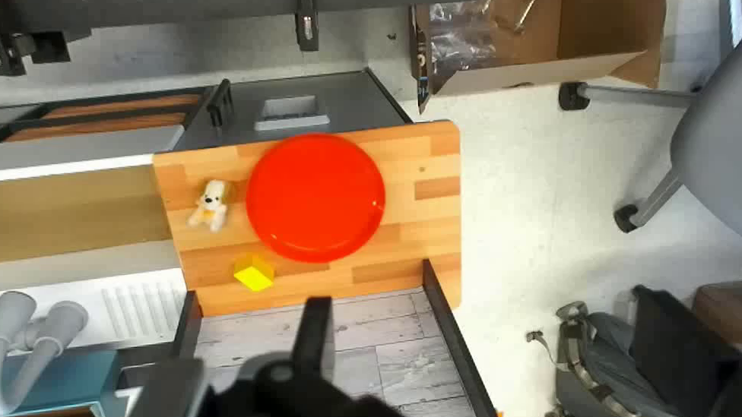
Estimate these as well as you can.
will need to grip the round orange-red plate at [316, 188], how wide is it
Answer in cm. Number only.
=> 17.7
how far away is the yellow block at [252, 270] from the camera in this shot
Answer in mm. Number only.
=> 712
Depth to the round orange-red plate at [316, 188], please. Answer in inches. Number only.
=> 28.9
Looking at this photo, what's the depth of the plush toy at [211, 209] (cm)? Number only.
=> 70.1
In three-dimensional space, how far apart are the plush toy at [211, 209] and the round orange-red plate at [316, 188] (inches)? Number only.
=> 5.3
